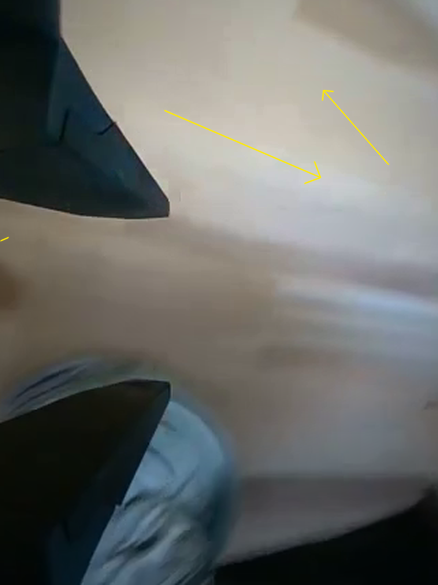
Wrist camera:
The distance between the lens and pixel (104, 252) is 153 millimetres.
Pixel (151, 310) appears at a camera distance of 163 millimetres.
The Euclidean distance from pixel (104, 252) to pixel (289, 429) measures 109 millimetres.
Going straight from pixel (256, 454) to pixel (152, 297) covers 82 millimetres.
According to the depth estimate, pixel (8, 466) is 73 millimetres from the camera.
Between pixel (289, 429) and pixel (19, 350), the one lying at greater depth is pixel (289, 429).
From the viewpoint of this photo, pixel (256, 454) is 191 millimetres away.
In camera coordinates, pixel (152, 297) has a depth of 162 millimetres.
